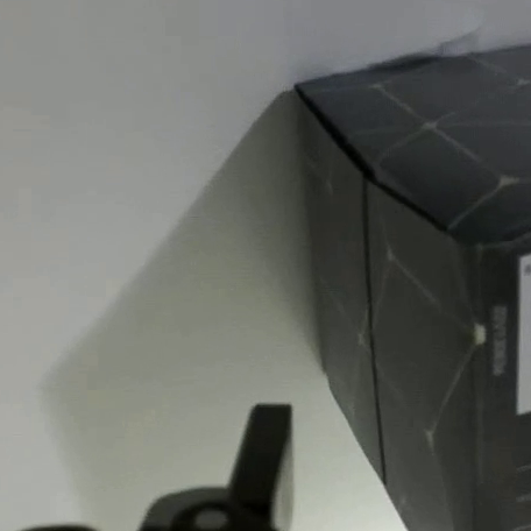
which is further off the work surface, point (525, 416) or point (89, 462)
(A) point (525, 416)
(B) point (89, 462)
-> (A) point (525, 416)
